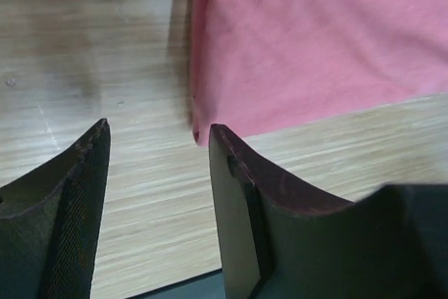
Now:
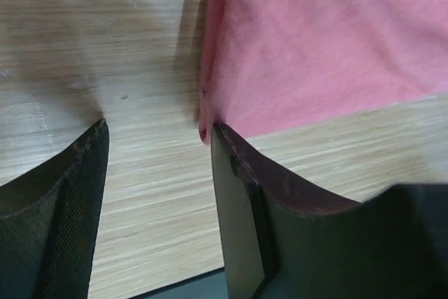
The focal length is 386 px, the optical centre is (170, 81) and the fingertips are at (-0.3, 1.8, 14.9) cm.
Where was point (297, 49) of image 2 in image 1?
[277, 55]
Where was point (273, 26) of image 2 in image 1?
[250, 36]
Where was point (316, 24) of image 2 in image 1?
[292, 33]
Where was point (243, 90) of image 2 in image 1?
[229, 95]
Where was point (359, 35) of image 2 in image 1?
[336, 42]
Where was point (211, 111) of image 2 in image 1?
[202, 114]
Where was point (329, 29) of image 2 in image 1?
[306, 37]
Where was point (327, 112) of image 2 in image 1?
[314, 114]
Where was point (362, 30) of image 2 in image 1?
[337, 37]
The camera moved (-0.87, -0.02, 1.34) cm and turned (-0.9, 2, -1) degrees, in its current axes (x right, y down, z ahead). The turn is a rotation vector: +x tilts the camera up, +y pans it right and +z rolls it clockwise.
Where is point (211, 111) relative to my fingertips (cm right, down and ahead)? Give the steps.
Match in image 1: (202, 114)
Lens distortion: small
With the camera's turn undone = (202, 114) rotated by (0.9, -2, 1) degrees = (188, 108)
Shift in x = 188 - 211 = -23 px
Pixels from centre = 188 - 170 = 18 px
Depth = (focal length * move right - pixels from centre * move ahead) / shift = (386 * (-0.87) - 18 * 1.34) / (-23) = (-335.82 - 24.12) / (-23) = -359.94 / (-23) = 15.6 cm
Right of the camera = (x - centre x) * depth / focal length = (211 - 170) * 15.6 / 386 = 1.7 cm
Down from the camera = (y - centre y) * depth / focal length = (111 - 81) * 15.6 / 386 = 1.2 cm
From the fingertips = (right, down, depth) - fingertips = (1.7, 1.2, 15.6) - (-0.3, 1.8, 14.9) = (2.0, -0.6, 0.7) cm
Between the fingers? maybe
